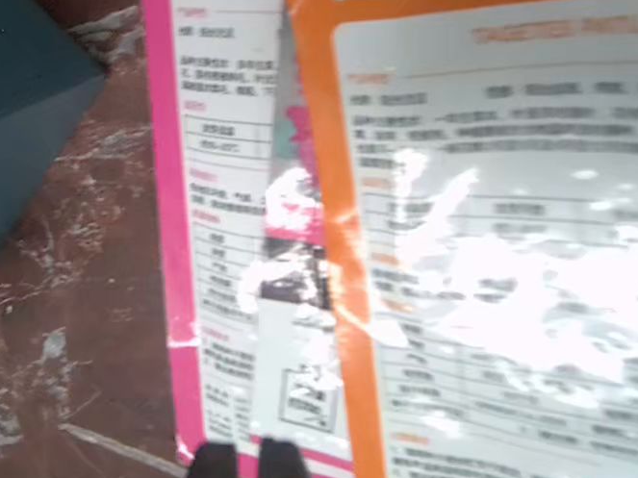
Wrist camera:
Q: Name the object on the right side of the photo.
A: It is a shiny plastic packet with an orange border and printed text.
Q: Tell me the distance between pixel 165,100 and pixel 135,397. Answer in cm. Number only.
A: 10.3
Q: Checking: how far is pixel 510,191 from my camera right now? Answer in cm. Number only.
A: 14.9
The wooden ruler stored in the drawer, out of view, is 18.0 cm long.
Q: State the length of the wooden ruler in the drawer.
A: The wooden ruler is 18.0 cm long.
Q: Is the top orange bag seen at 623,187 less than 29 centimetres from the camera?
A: Yep
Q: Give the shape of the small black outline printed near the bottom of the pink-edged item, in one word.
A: Square
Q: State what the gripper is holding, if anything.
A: The gripper isn't holding anything.
